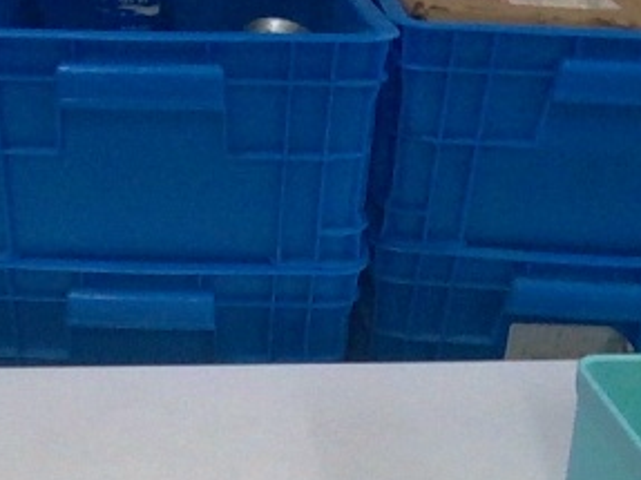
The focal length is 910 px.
Depth ordering question: the spot at pixel (271, 474) in front of the spot at pixel (206, 186) relative to the camera?
A: Yes
B: No
A
Quick check: how far is the spot at pixel (523, 327) from the spot at pixel (289, 99)?
A: 12.3 cm
B: 57.1 cm
C: 5.7 cm
D: 26.5 cm
D
When you look at this picture and think about how far things are from the camera, which would you say is nearer, the spot at pixel (289, 99) or the spot at pixel (523, 327)?
A: the spot at pixel (289, 99)
B: the spot at pixel (523, 327)
A
What's the distance from my viewpoint to the spot at pixel (228, 61)?
A: 56.5 cm
B: 34.6 cm
A
What distance separates the spot at pixel (284, 376) from the camera?
A: 114.5 cm
B: 219.5 cm
C: 59.8 cm
C
How far is the spot at pixel (228, 61) to the spot at pixel (333, 282)?
A: 17.1 cm
B: 29.9 cm
A
